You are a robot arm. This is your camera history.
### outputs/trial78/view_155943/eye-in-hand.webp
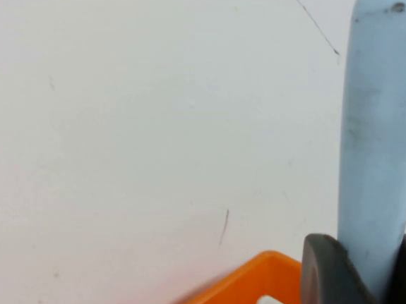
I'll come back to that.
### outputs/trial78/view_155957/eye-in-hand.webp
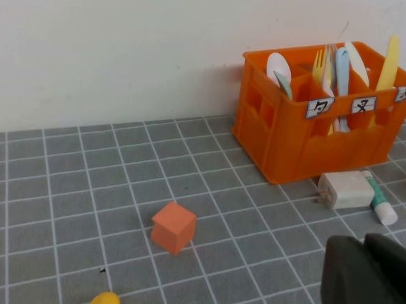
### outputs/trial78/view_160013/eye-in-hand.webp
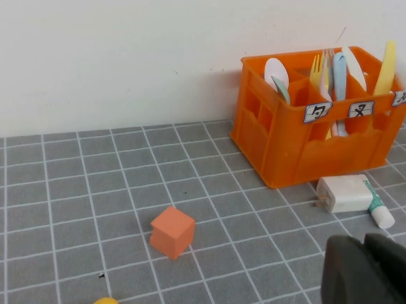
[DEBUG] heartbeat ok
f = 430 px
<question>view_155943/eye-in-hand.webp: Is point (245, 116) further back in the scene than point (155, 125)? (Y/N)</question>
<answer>Y</answer>
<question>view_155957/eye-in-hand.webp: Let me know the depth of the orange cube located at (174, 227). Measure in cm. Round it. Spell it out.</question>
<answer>Forty-six centimetres</answer>
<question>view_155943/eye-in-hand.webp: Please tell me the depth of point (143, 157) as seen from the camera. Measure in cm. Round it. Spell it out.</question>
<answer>Twenty-six centimetres</answer>
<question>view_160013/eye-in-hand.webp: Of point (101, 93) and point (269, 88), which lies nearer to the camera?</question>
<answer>Point (269, 88)</answer>
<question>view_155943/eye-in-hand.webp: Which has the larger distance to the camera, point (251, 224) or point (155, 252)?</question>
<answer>Point (251, 224)</answer>
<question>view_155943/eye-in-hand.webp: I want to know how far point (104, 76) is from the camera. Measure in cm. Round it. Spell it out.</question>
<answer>Twenty-three centimetres</answer>
